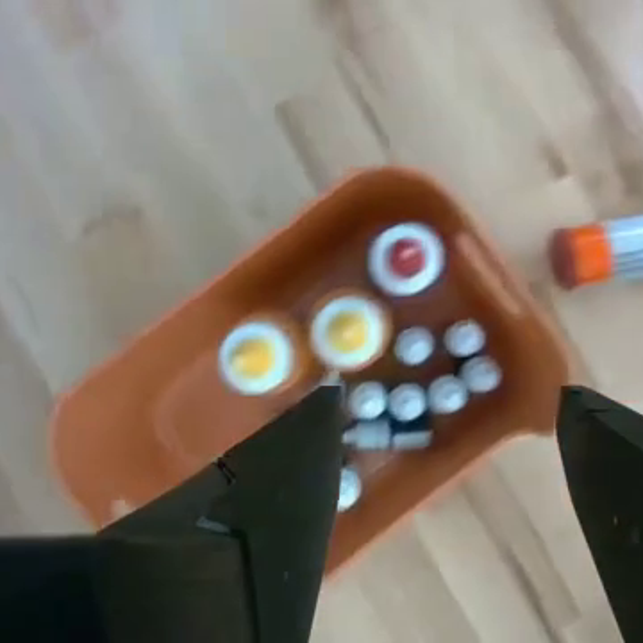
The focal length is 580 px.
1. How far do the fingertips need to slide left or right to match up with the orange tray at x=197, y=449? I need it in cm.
12.6 cm left
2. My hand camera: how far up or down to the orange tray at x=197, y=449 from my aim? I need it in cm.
12.1 cm down
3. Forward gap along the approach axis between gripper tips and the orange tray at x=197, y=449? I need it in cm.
Around 17.5 cm
